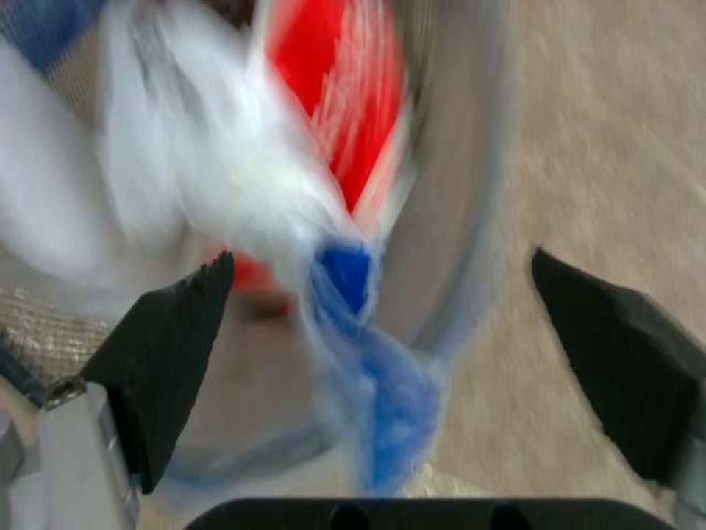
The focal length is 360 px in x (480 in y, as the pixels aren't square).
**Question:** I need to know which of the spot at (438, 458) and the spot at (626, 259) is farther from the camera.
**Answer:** the spot at (626, 259)

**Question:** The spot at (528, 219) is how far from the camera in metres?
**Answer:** 0.604 m

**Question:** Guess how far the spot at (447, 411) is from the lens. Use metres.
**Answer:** 0.486 m

